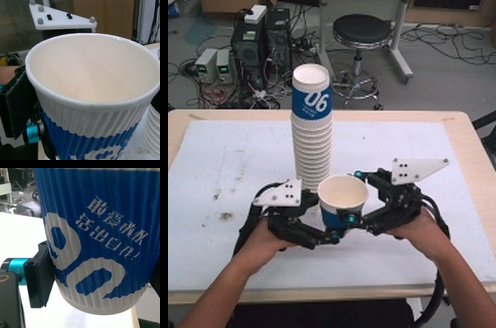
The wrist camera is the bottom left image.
Input: Which is farther away in this picture, the point at (x=41, y=316) or the cup located at (x=106, y=241)?
Output: the point at (x=41, y=316)
Input: Which is closer to where the photo was taken from, the point at (x=126, y=231) or the point at (x=5, y=232)?
Output: the point at (x=126, y=231)
Input: Measured from the camera, is the point at (x=148, y=263) farther than the point at (x=0, y=201)?
Output: nope
